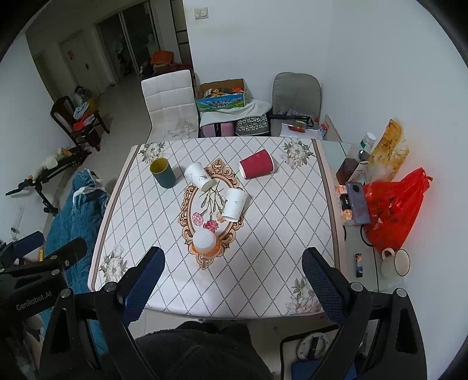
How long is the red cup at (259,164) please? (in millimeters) Around 131 mm.
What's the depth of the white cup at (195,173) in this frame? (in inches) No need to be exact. Around 26 in.
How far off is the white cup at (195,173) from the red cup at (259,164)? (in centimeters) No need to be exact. Around 24 cm.
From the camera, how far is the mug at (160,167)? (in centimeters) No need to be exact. Around 66 cm.
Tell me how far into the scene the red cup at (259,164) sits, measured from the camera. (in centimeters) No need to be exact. Around 65 cm.
